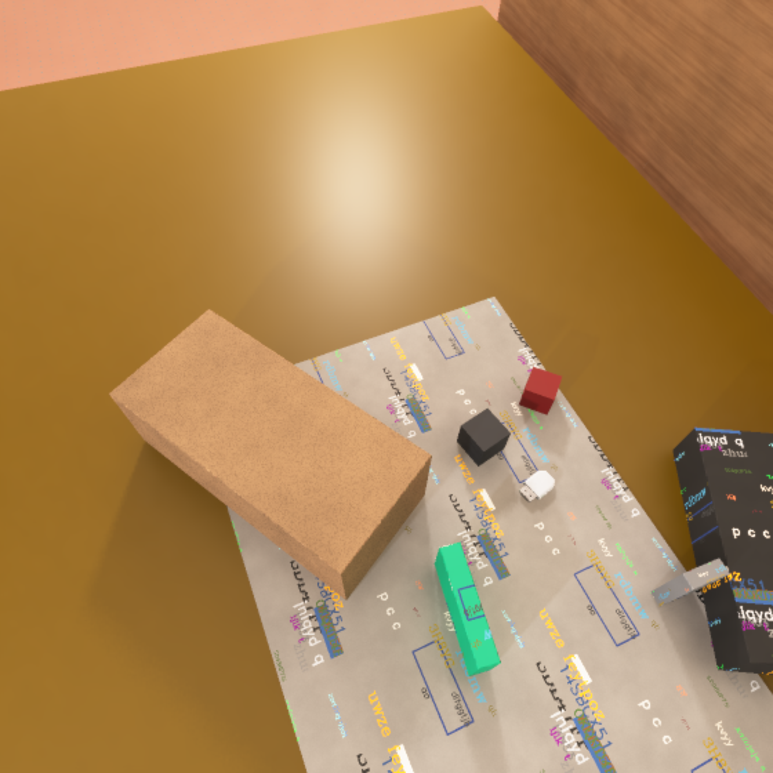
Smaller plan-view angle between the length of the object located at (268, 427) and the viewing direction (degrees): 55
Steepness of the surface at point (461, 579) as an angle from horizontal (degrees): 0
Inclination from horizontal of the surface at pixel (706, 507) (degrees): 89
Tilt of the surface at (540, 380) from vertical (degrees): 90
